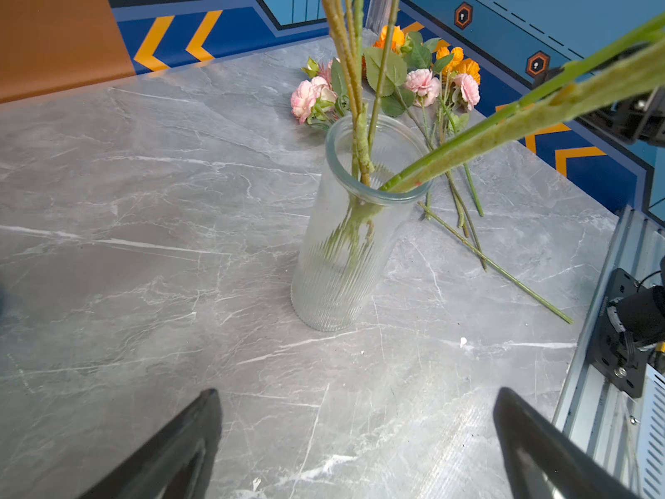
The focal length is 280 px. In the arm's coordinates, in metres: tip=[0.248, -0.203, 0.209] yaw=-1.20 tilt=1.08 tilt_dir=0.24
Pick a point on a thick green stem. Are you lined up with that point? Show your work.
Thick green stem: pixel (531, 117)
Where the gripper would land, going straight down: (305, 433)
Error right in the picture ≈ 0.036 m
Error up in the picture ≈ 0.063 m
Picture right, in the arm's axes = (cos(yaw), sin(yaw)) = (cos(-1.20), sin(-1.20)) = (0.362, -0.932)
Picture up, in the arm's axes = (-sin(yaw), cos(yaw)) = (0.932, 0.362)
Move = error right · picture right + error up · picture up = 0.036 · (0.362, -0.932) + 0.063 · (0.932, 0.362) = (0.072, -0.011) m
Target = tip + move = (0.248, -0.203) + (0.072, -0.011) = (0.320, -0.214) m
Distance to move = √(0.072² + (-0.011)²) = 0.073 m
Lined up (within 0.02 m)? 0.073 ≥ 0.02, so no
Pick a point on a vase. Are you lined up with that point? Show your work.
Vase: pixel (341, 259)
Where the gripper would land, going straight down: (305, 433)
Error right in the picture ≈ 0.004 m
Error up in the picture ≈ 0.094 m
Picture right, in the arm's axes = (cos(yaw), sin(yaw)) = (cos(-1.20), sin(-1.20)) = (0.362, -0.932)
Picture up, in the arm's axes = (-sin(yaw), cos(yaw)) = (0.932, 0.362)
Move = error right · picture right + error up · picture up = 0.004 · (0.362, -0.932) + 0.094 · (0.932, 0.362) = (0.089, 0.030) m
Target = tip + move = (0.248, -0.203) + (0.089, 0.030) = (0.337, -0.173) m
Distance to move = √(0.089² + 0.030²) = 0.094 m
Lined up (within 0.02 m)? 0.094 ≥ 0.02, so no
